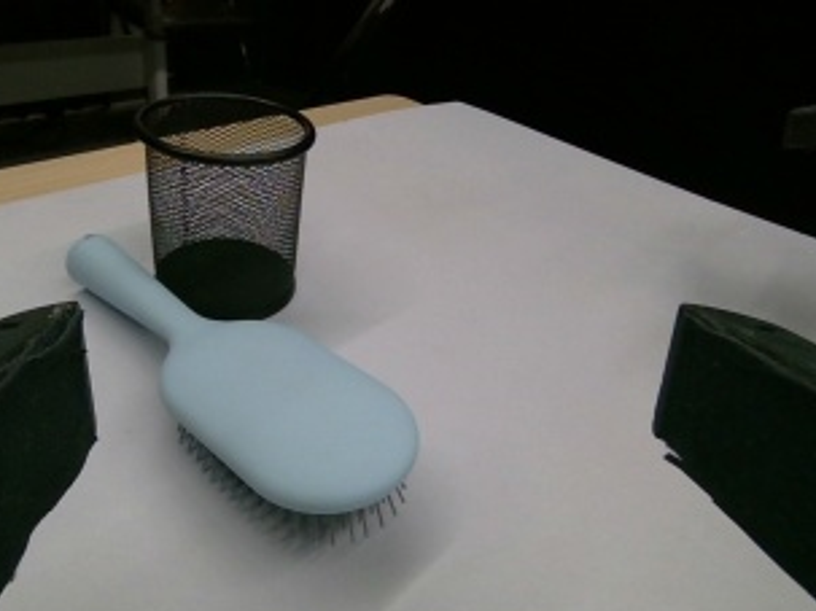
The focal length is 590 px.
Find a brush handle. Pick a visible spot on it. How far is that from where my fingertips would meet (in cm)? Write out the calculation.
Where the fingertips would meet: at (388, 333), depth ≈ 11.2 cm
Brush handle: at (103, 270), depth ≈ 30.5 cm
Ahead = object depth - fingertip depth = 30.5 - 11.2 = 19.3 cm
Right of the fingertips ≈ -13.2 cm
Down from the fingertips ≈ -3.0 cm
Straight-line distance = sqrt(ahead^2 + right^2 + down^2) = sqrt(19.3^2 + (-13.2)^2 + (-3.0)^2) = 23.6 cm
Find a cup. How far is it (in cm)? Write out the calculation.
Location: (235, 235)
Opposite edges: (149, 205), (300, 205)
Apparent size = 300 - 149 = 151 px
True size ≈ 7.6 cm
Depth = focal length * true size / apparent size = 590 * 7.6 / 151 = 29.7 cm
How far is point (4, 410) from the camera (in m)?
0.07
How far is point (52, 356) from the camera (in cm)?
7.7
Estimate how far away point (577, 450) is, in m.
0.28
